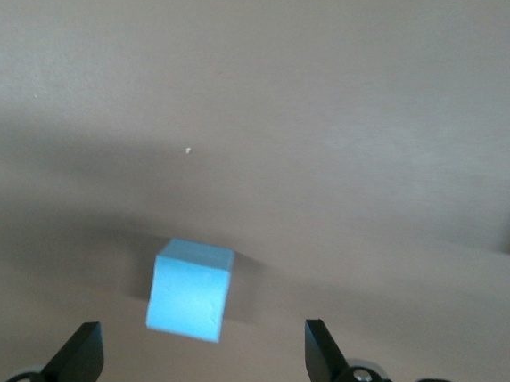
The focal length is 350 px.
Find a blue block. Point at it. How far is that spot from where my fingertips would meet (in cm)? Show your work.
Where the fingertips would meet: at (204, 328), depth ≈ 16.4 cm
Blue block: at (189, 290), depth ≈ 27.1 cm
Ahead = object depth - fingertip depth = 27.1 - 16.4 = 10.7 cm
Right of the fingertips ≈ -1.8 cm
Down from the fingertips ≈ 0.9 cm
Straight-line distance = √(ahead² + right² + down²) = √(10.7² + (-1.8)² + 0.9²) = 10.9 cm
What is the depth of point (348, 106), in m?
0.300
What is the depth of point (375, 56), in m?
0.293
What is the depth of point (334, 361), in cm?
11.5
